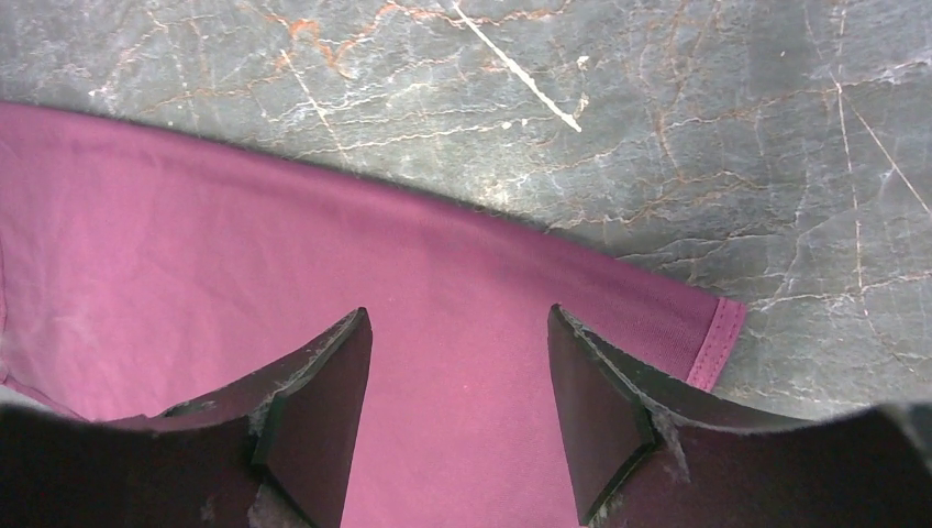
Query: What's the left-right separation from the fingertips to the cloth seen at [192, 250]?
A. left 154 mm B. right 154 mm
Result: A
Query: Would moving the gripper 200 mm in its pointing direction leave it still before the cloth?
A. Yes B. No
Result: B
